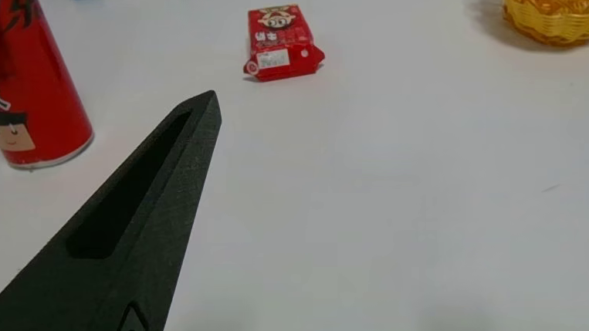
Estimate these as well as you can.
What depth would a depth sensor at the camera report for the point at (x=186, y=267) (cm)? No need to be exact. 28 cm
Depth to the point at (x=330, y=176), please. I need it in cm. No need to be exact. 32 cm
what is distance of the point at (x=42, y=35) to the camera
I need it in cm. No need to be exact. 33 cm
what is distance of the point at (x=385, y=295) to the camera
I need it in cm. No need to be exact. 24 cm
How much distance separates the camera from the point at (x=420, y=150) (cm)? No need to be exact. 33 cm
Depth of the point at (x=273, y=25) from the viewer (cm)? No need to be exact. 44 cm
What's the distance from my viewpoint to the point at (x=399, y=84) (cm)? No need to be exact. 40 cm
